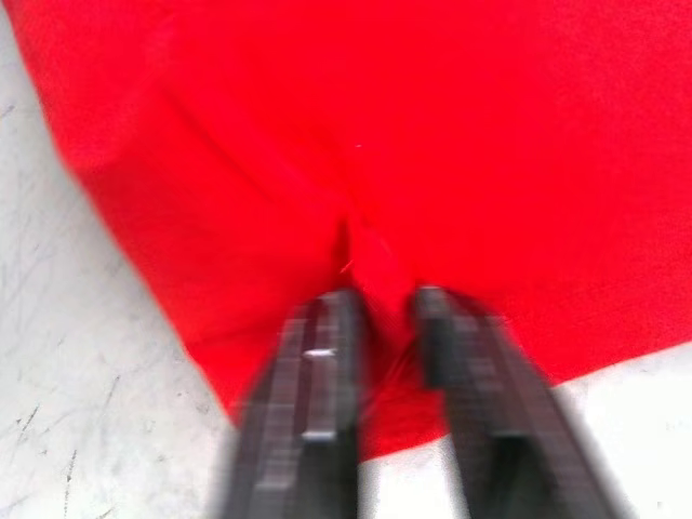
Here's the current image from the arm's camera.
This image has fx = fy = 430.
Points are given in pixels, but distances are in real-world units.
As the crow flies, the point at (x=603, y=226) to the point at (x=681, y=32) is 4.8 cm.
As the crow flies, the point at (x=681, y=403) to the point at (x=486, y=218) is 7.4 cm.
As the crow flies, the point at (x=599, y=110) to the point at (x=417, y=120) is 4.2 cm.
